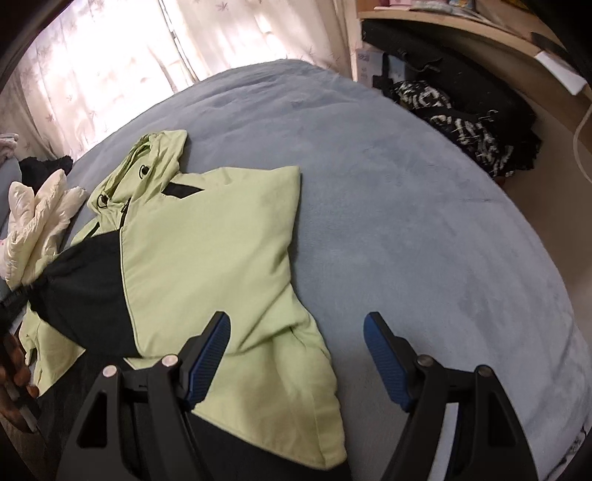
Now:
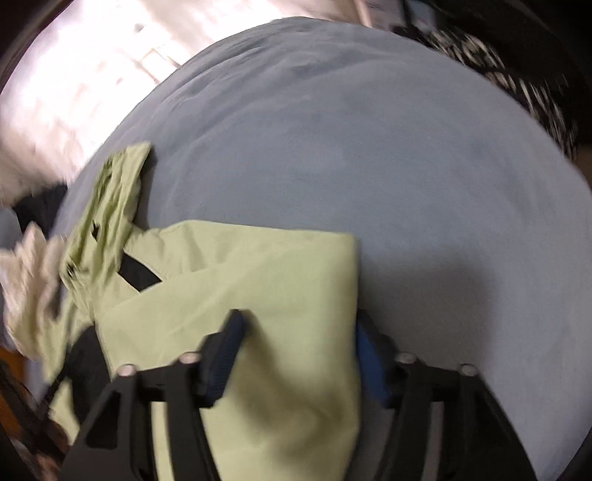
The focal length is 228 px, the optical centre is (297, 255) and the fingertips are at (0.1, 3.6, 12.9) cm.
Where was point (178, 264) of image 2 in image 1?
[215, 184]
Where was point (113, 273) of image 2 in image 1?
[157, 193]
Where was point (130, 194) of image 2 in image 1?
[179, 152]
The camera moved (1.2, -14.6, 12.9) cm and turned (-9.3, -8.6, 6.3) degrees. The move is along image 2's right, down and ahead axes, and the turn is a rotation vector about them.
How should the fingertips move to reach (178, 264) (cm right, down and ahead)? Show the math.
Match in image 1: (215, 184)
Lens distortion: too large to triangulate
Depth by eye ≈ 16.2 cm
Right of the camera ≈ -9.4 cm
Down from the camera ≈ 0.7 cm
From the fingertips = (right, down, depth) − fingertips = (-9.4, 0.7, 16.2) − (0.1, 3.6, 12.9) = (-9.5, -2.9, 3.3) cm
Is that point where the fingertips would close? no
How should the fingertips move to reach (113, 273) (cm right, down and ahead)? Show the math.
Match in image 1: (157, 193)
Lens distortion: too large to triangulate
Depth by eye ≈ 18.8 cm
Right of the camera ≈ -20.1 cm
Down from the camera ≈ 2.0 cm
From the fingertips = (right, down, depth) − fingertips = (-20.1, 2.0, 18.8) − (0.1, 3.6, 12.9) = (-20.2, -1.6, 5.9) cm
Is that point where the fingertips would close? no
